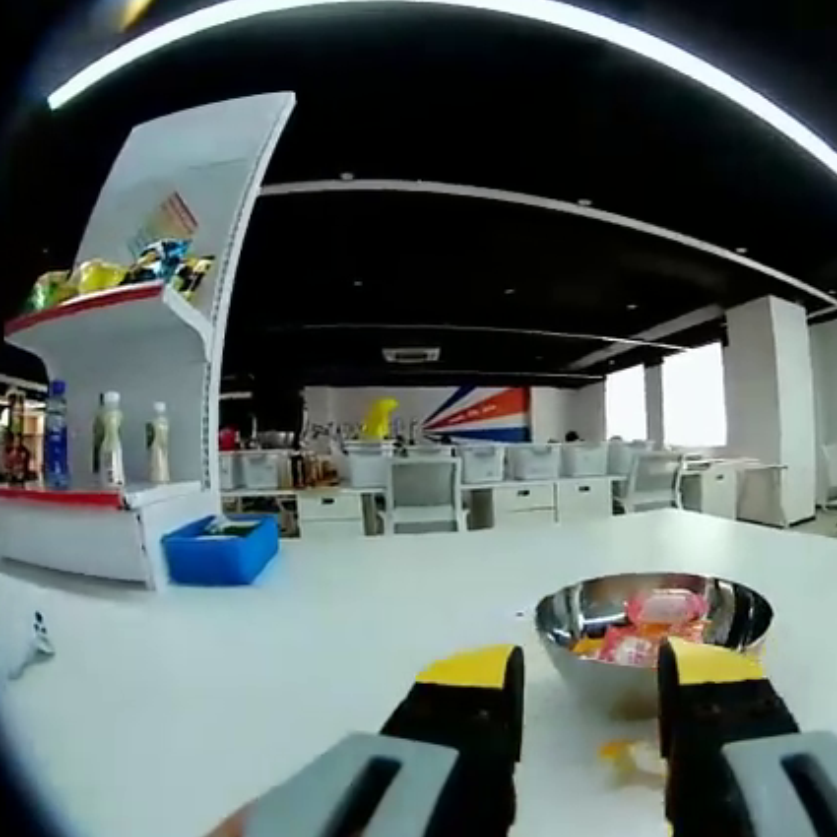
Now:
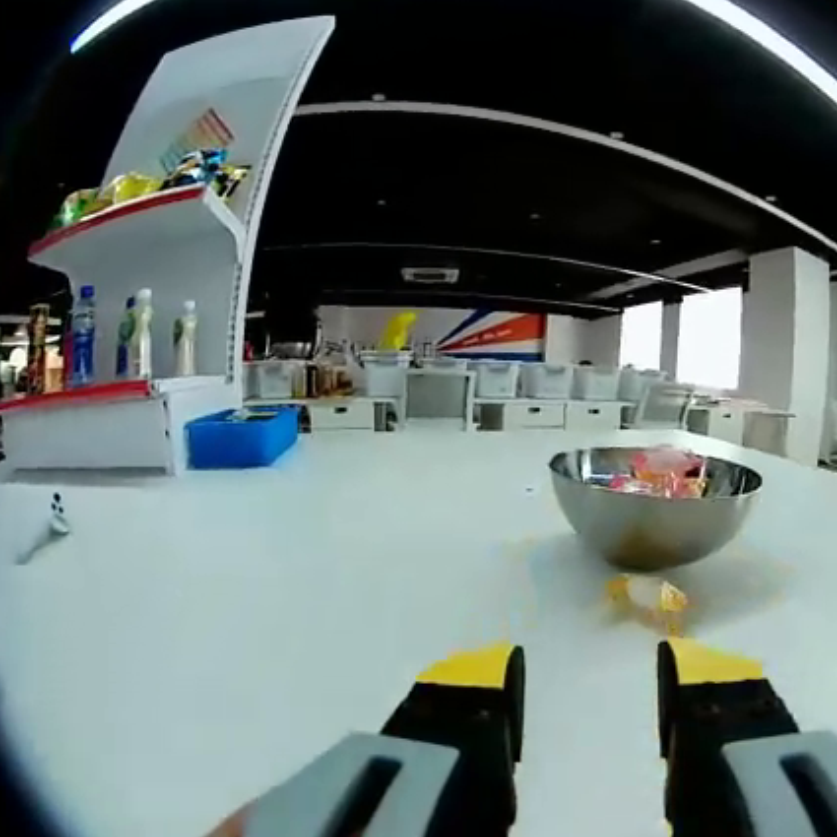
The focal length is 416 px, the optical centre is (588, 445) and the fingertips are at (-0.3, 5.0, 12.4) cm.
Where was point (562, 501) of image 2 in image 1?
[553, 658]
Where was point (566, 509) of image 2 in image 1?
[558, 665]
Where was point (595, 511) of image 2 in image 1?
[588, 677]
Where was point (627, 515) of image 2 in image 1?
[623, 680]
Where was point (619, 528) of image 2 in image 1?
[615, 693]
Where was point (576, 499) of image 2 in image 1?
[567, 661]
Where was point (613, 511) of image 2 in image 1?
[608, 675]
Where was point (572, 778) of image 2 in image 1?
out of view
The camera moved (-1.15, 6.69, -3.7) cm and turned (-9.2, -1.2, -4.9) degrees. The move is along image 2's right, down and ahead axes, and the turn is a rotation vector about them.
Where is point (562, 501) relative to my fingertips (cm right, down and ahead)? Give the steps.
Same point in image 1: (553, 658)
Lens distortion: too large to triangulate
Depth ≈ 34.7 cm
Right of the camera = (x - centre x) · depth / focal length = (562 - 588) · 34.7 / 416 = -2.2 cm
Down from the camera = (y - centre y) · depth / focal length = (501 - 445) · 34.7 / 416 = 4.7 cm
From the fingertips = (right, down, depth) - fingertips = (-2.2, 4.7, 34.7) - (-0.3, 5.0, 12.4) = (-1.9, -0.3, 22.3) cm
Between the fingers? no
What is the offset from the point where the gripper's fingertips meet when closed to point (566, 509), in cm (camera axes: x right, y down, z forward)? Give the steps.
Same point in image 1: (558, 665)
Lens distortion: too large to triangulate
Depth ≈ 34.8 cm
Right of the camera = (x - centre x) · depth / focal length = (566 - 588) · 34.8 / 416 = -1.8 cm
Down from the camera = (y - centre y) · depth / focal length = (509 - 445) · 34.8 / 416 = 5.4 cm
From the fingertips = (right, down, depth) - fingertips = (-1.8, 5.4, 34.8) - (-0.3, 5.0, 12.4) = (-1.5, 0.4, 22.4) cm
Between the fingers? no
